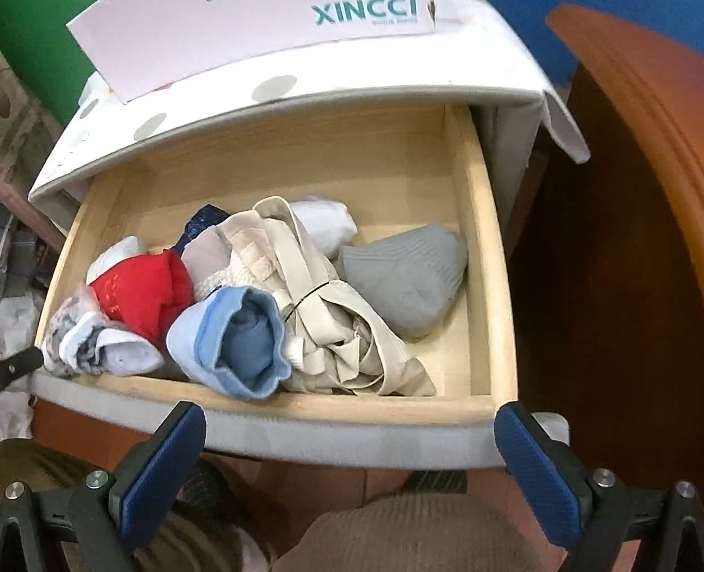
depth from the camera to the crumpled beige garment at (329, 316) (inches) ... 8.0
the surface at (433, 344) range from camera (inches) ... 9.7
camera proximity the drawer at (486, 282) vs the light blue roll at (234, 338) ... light blue roll
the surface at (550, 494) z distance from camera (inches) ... 2.6
